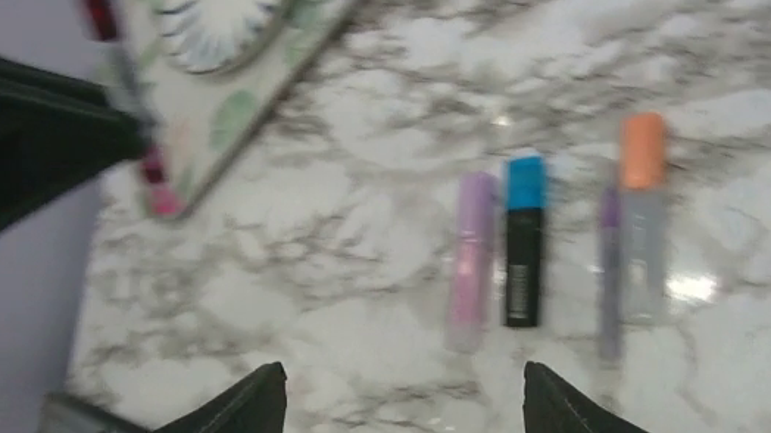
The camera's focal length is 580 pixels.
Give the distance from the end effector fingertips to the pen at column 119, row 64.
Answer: Something like 13 cm.
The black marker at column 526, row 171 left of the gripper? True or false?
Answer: false
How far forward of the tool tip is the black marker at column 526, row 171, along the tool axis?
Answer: Roughly 21 cm ahead of the tips.
